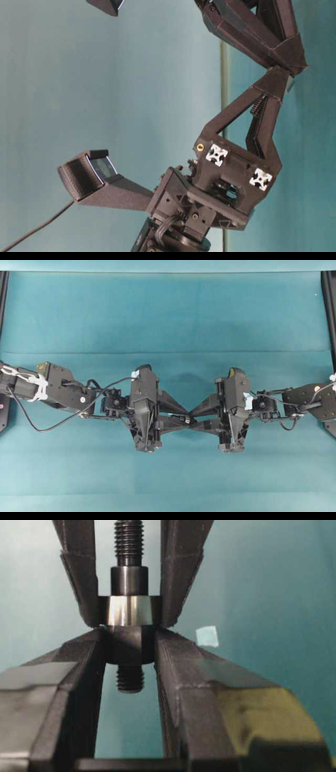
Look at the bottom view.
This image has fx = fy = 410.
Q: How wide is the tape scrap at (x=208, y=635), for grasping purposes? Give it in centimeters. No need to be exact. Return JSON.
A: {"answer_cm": 1}
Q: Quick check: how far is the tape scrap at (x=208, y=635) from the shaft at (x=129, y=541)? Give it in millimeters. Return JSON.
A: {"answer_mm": 99}
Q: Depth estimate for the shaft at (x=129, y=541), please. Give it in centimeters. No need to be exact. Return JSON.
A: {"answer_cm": 15}
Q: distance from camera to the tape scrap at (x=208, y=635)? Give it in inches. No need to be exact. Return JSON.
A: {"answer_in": 9}
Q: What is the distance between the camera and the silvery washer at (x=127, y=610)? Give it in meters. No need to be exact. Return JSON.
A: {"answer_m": 0.15}
